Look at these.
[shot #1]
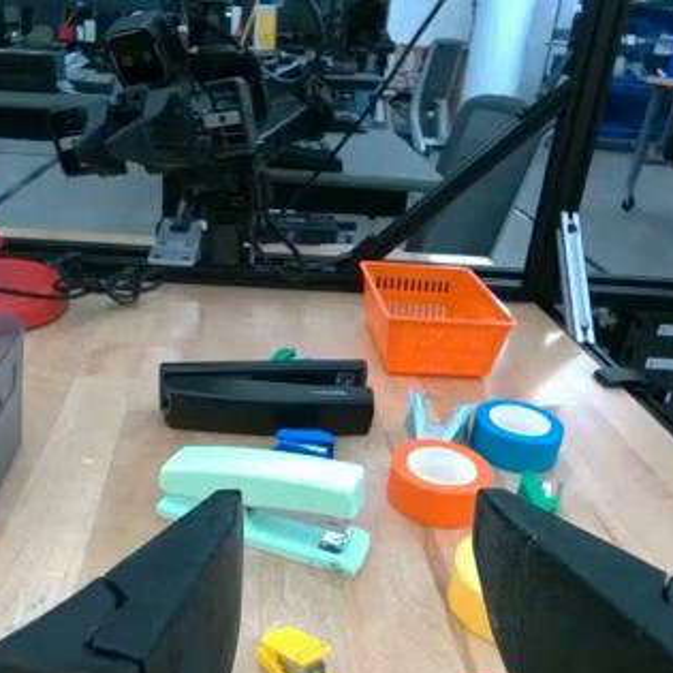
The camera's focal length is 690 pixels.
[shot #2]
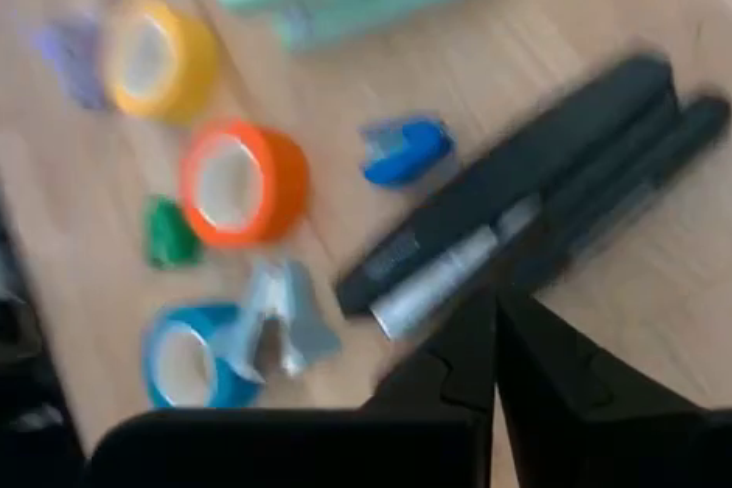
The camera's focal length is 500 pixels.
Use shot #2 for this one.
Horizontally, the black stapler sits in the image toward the right.
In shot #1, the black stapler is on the left.
